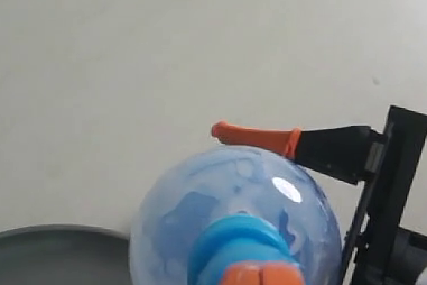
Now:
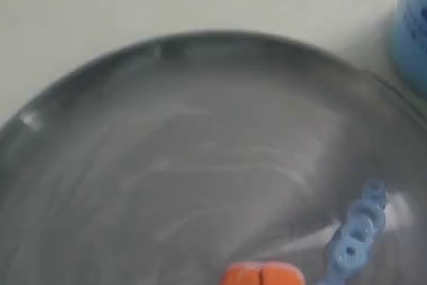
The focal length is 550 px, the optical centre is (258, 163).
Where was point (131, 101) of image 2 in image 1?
out of view
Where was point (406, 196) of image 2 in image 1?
out of view
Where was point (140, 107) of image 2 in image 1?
out of view
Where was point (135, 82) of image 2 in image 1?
out of view
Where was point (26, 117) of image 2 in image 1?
out of view
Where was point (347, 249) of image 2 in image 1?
out of view
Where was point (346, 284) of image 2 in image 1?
out of view
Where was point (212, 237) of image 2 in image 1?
out of view
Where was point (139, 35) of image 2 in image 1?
out of view
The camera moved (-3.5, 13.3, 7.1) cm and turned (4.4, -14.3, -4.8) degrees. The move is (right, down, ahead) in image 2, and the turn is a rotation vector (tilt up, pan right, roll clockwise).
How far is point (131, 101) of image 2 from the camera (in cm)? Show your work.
Same point in image 1: out of view, so can't triangulate
Depth ≈ 29.7 cm
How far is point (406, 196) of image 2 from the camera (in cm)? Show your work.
Same point in image 1: out of view, so can't triangulate
Depth ≈ 27.6 cm
